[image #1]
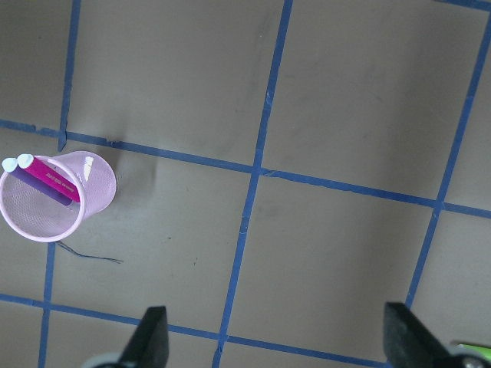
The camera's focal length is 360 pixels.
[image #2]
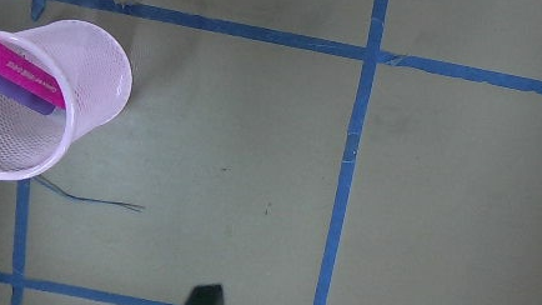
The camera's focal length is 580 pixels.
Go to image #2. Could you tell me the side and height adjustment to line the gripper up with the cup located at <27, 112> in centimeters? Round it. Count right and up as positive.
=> [-25, +1]
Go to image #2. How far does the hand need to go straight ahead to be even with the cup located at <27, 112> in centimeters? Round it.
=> 25
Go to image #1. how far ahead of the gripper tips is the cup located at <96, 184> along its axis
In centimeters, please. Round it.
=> 25
